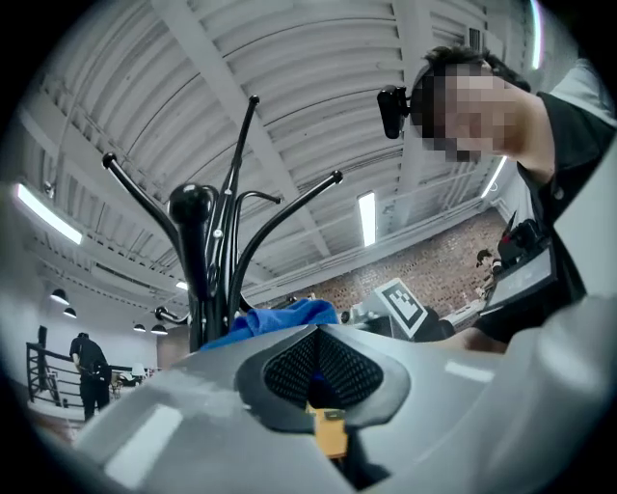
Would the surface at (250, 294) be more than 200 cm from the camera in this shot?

yep

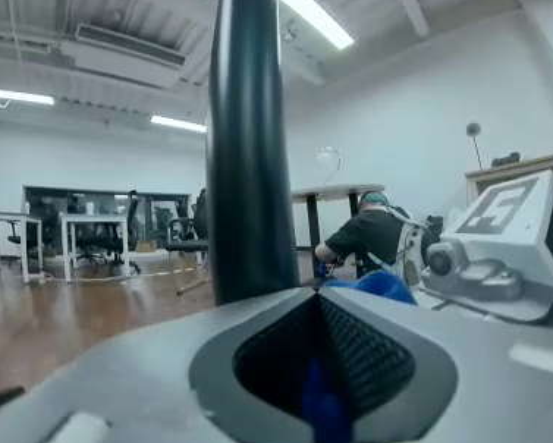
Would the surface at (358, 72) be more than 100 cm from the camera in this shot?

yep

